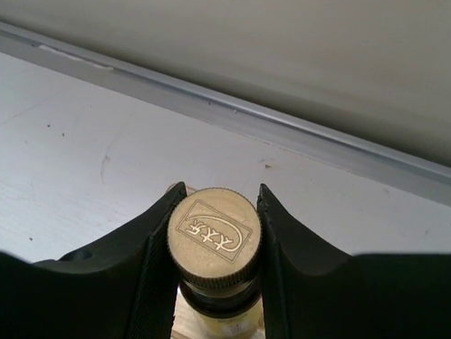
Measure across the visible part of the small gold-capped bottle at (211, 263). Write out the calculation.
Physical size ≈ 2.3 cm
Edges: (177, 264), (257, 263)
Size in the image = √((257 − 177)² + (264 − 263)²) = 80 px
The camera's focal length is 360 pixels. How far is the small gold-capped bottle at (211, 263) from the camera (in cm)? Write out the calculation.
Depth = focal length × physical size ÷ size in the image = 360 × 2.3 ÷ 80 = 10.3 cm
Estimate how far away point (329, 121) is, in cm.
34.9
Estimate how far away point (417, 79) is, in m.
0.28
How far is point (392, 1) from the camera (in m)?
0.24
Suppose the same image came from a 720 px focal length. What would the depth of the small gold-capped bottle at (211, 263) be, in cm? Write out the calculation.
Depth = focal length × physical size ÷ size in the image = 720 × 2.3 ÷ 80 = 20.7 cm
